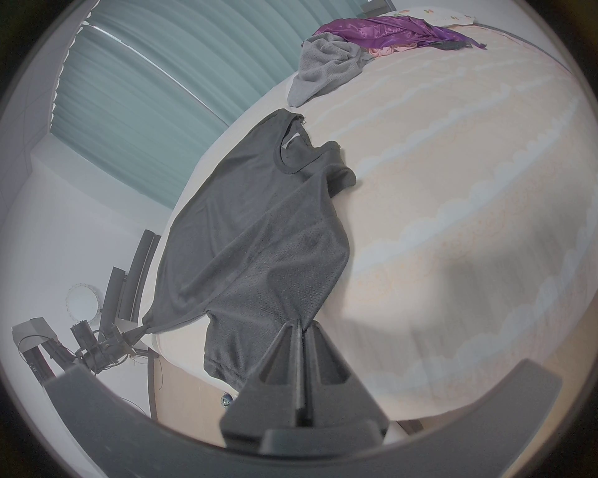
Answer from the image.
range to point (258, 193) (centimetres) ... 21.8
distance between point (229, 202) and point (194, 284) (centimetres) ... 14.9
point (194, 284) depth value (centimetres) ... 21.9
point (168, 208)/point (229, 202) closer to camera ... point (229, 202)
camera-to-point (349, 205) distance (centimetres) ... 12.7
